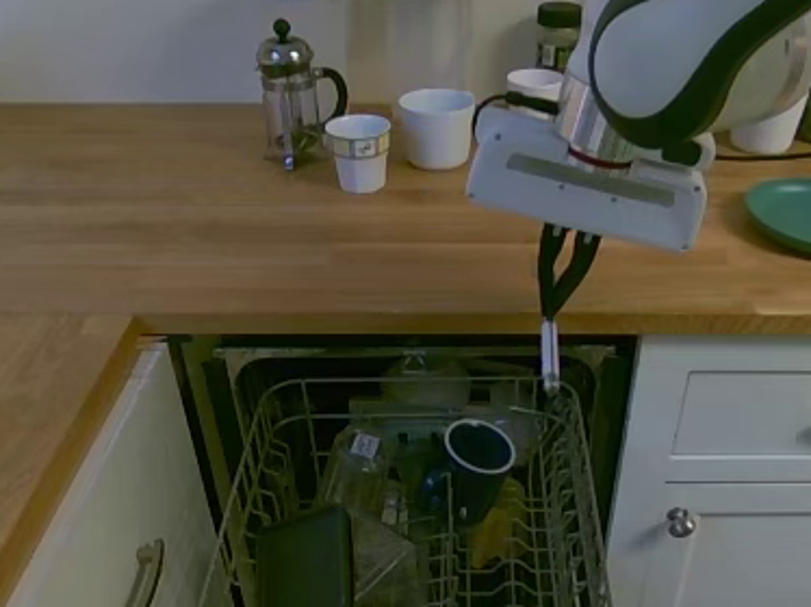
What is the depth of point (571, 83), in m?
0.66
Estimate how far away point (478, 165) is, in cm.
71.1
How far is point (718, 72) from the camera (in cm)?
49.6
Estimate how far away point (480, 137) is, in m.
0.71
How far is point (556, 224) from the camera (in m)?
0.74
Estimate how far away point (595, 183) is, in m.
0.71
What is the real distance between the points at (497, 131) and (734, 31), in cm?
24.4
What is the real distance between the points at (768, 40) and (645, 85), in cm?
7.1
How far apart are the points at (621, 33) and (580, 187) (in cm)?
19.7
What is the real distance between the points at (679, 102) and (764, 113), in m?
0.10
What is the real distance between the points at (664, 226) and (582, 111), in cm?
12.6
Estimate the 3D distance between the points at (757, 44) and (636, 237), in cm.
25.3
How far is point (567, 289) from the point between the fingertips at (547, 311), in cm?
3.7
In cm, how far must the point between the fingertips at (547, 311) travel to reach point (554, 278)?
4.3
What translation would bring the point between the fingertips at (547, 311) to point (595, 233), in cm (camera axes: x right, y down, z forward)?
3.3, -5.9, -7.1
